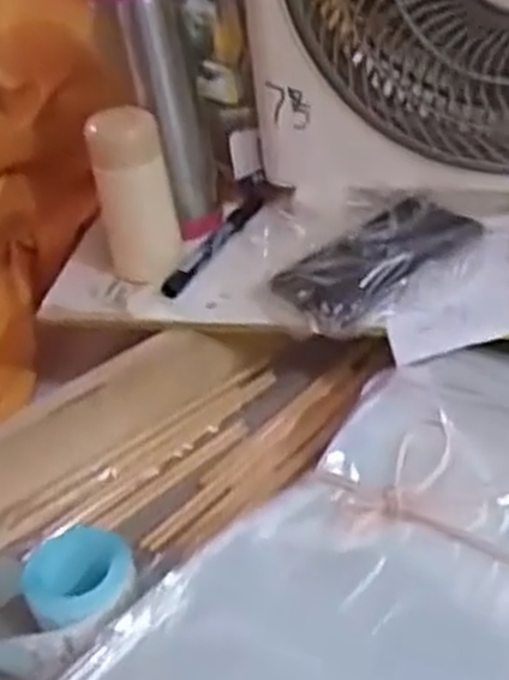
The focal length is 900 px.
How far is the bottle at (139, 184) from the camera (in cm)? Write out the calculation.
Edges: (115, 106), (153, 284)
True span ≈ 13.3 cm
Span in the image = sqrt((153 - 115)^2 + (284 - 106)^2) = 182 px
Depth = focal length * true span / span in the image = 900 * 13.3 / 182 = 65.8 cm
